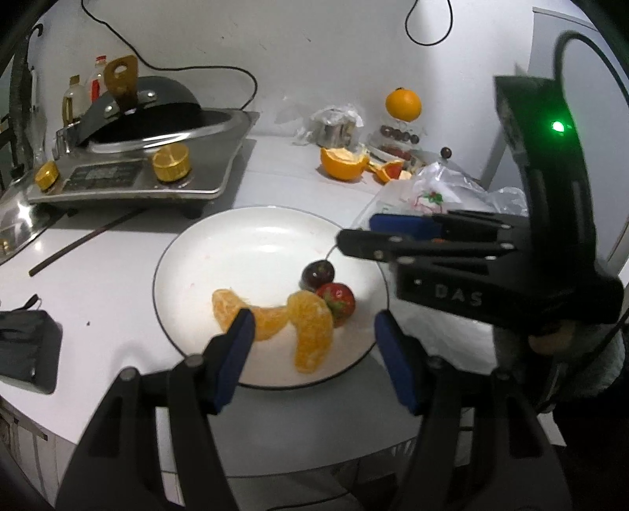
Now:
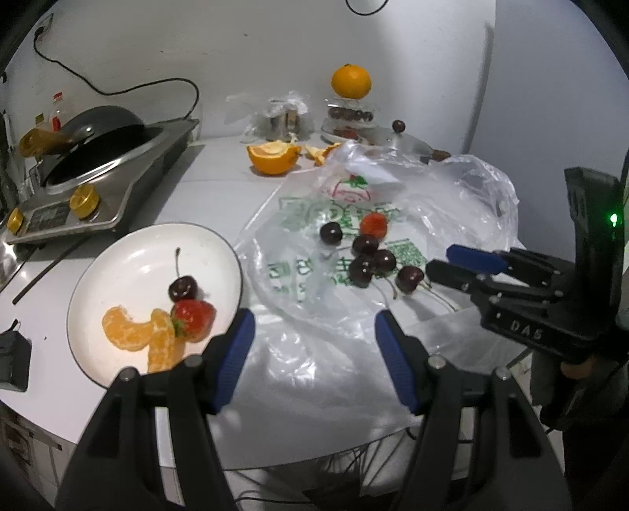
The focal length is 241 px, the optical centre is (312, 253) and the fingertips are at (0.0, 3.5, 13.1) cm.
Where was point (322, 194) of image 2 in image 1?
[408, 205]
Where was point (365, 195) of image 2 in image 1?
[438, 210]
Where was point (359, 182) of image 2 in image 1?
[437, 199]
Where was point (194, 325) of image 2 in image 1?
[348, 310]
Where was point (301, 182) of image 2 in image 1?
[394, 190]
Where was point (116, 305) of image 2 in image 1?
[223, 287]
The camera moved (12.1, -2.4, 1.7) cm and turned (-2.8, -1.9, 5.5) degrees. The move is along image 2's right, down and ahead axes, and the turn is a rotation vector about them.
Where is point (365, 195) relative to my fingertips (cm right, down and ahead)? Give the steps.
Match in image 1: (438, 210)
Lens distortion: too large to triangulate
Estimated depth ~ 29.1 cm
Right of the camera ~ 6.6 cm
Down from the camera ~ -7.3 cm
From the fingertips = (right, down, depth) - fingertips = (6.6, -7.3, 29.1) - (0.0, 3.5, 13.1) = (6.6, -10.8, 16.0) cm
Is that point where the fingertips would close? no
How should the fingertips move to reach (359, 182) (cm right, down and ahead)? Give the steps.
Match in image 1: (437, 199)
Lens distortion: too large to triangulate
Estimated depth ~ 27.8 cm
Right of the camera ~ 5.7 cm
Down from the camera ~ -8.5 cm
From the fingertips = (right, down, depth) - fingertips = (5.7, -8.5, 27.8) - (0.0, 3.5, 13.1) = (5.7, -12.0, 14.7) cm
Is that point where the fingertips would close? no
